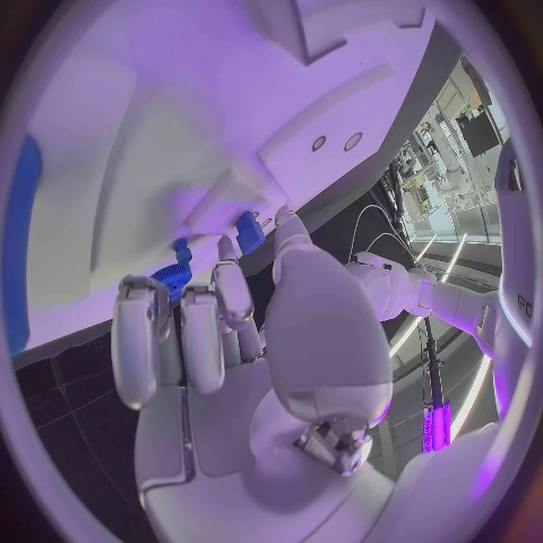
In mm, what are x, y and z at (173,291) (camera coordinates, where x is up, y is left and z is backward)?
(-18, 101, -150)

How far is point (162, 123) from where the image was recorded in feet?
0.130

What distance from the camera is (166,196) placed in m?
0.072

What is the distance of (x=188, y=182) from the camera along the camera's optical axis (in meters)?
0.075

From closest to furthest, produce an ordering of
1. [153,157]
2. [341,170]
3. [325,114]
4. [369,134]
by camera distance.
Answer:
[153,157]
[325,114]
[369,134]
[341,170]

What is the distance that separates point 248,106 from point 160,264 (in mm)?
131

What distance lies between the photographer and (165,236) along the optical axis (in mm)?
102

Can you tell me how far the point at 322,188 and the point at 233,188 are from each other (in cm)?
15.5

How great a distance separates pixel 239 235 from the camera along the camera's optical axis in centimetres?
13.2

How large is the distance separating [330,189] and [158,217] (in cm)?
25.0

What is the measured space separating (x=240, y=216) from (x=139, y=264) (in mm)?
95

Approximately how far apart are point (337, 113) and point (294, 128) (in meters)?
0.032

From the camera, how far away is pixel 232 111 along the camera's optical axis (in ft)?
0.176

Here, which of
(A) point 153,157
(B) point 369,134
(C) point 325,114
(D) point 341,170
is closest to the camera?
(A) point 153,157

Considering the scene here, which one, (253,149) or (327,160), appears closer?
(253,149)

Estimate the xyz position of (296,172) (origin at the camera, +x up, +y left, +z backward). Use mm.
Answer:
(68, -27, -119)

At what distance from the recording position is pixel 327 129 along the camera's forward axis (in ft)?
0.275

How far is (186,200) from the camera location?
8.6 cm

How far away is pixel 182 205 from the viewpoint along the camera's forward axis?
0.087 metres

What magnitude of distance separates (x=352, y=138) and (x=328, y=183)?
9.2 cm

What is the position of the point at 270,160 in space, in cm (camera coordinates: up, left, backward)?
(5.8, -0.3, -8.9)

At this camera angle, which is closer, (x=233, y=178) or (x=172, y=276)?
(x=233, y=178)

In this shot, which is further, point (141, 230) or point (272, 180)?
point (272, 180)
